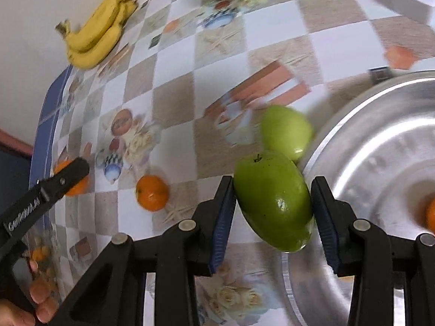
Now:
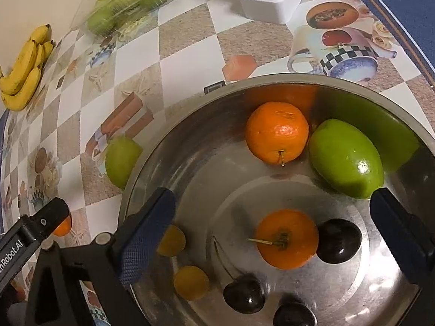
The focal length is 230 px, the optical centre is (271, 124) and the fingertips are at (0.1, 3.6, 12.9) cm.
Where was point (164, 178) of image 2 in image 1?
[343, 153]
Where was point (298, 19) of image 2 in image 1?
out of view
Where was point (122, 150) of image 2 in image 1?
[297, 118]
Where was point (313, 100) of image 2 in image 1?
out of view
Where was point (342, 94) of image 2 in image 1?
out of view
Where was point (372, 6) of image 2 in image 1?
out of view
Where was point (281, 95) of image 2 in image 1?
out of view
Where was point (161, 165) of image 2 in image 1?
[345, 139]
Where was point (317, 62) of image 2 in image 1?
out of view
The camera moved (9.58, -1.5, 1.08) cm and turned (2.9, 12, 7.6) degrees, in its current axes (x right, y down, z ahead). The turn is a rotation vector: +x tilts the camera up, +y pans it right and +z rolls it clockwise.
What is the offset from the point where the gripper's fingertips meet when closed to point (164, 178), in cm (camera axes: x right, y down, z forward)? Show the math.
In image 1: (343, 153)
Lens distortion: too large to triangulate
Depth by eye: about 15.1 cm
Right of the camera: about -7.8 cm
Down from the camera: about 4.0 cm
Offset = (right, down, depth) - fingertips = (-7.8, 4.0, 15.1) - (0.1, 3.6, 12.9) = (-7.9, 0.4, 2.2) cm
Between the fingers? no
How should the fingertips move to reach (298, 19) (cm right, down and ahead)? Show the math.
In image 1: out of view, so can't triangulate
Depth by eye: about 20.2 cm
Right of the camera: about 2.6 cm
Down from the camera: about -10.0 cm
Offset = (right, down, depth) - fingertips = (2.6, -10.0, 20.2) - (0.1, 3.6, 12.9) = (2.5, -13.6, 7.3) cm
Between the fingers? no
